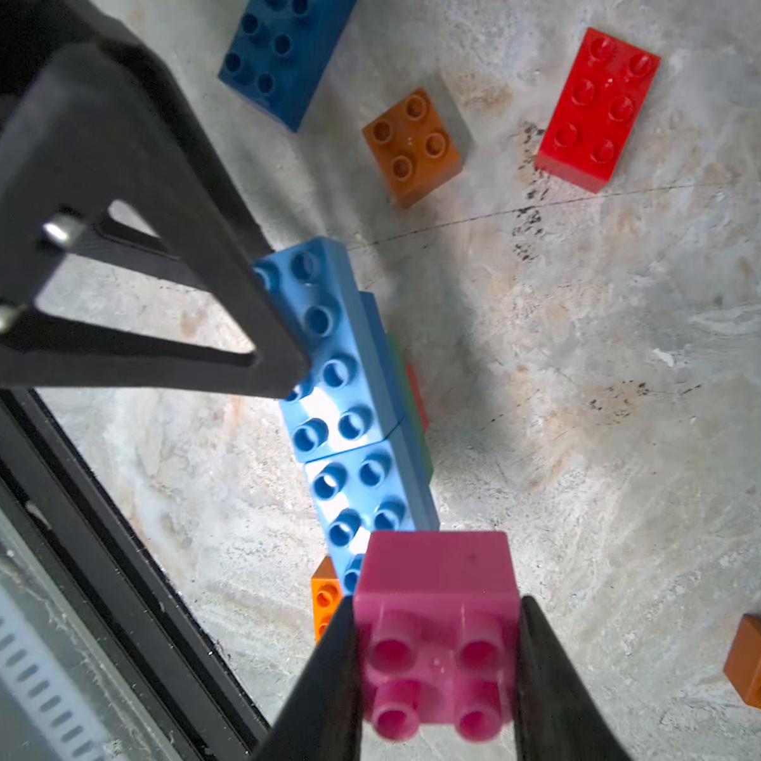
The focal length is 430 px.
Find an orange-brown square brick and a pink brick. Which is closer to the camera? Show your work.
Orange-brown square brick: pixel (418, 156), depth ~ 18.3 cm
Pink brick: pixel (435, 600), depth ~ 7.8 cm
Compare the depths: 7.8 < 18.3
Answer: pink brick
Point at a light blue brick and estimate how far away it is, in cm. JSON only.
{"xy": [342, 413], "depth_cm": 14.0}
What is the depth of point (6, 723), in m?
0.263
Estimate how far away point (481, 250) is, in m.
0.204
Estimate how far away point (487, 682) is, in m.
0.079
